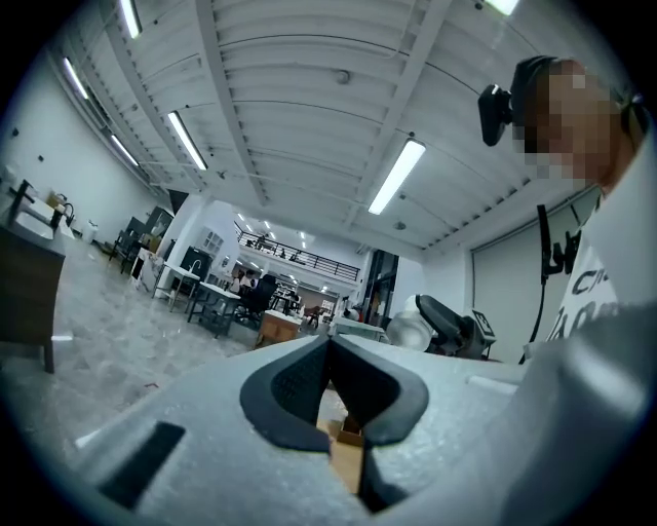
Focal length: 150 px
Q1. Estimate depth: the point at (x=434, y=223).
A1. Approx. 229.2 cm

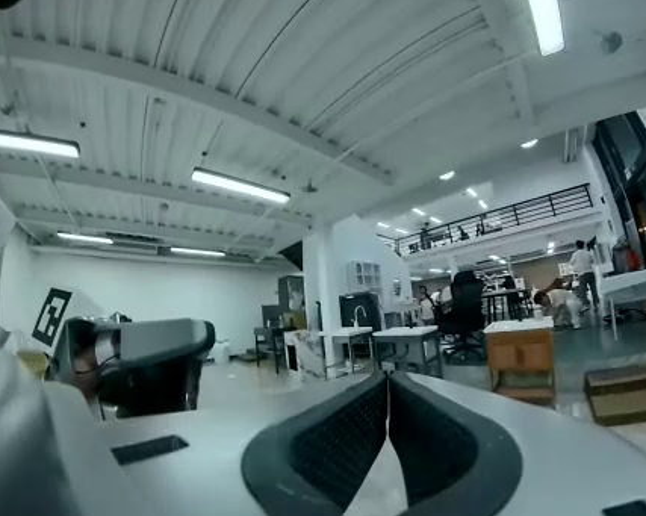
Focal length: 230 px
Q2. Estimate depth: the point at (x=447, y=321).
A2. Approx. 262.8 cm

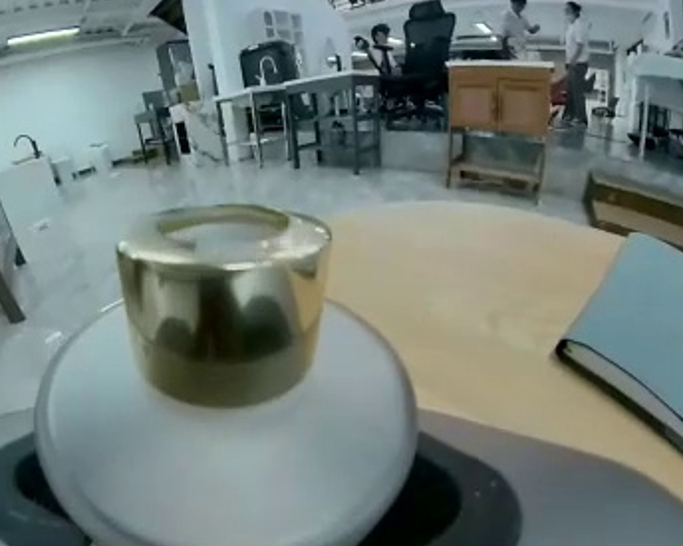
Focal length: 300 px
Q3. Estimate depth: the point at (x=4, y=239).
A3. Approx. 78.6 cm

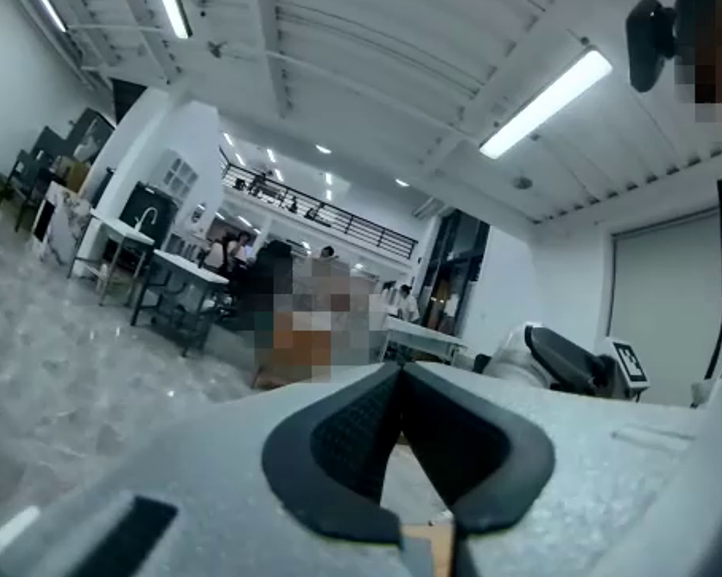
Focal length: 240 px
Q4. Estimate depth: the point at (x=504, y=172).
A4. Approx. 206.1 cm

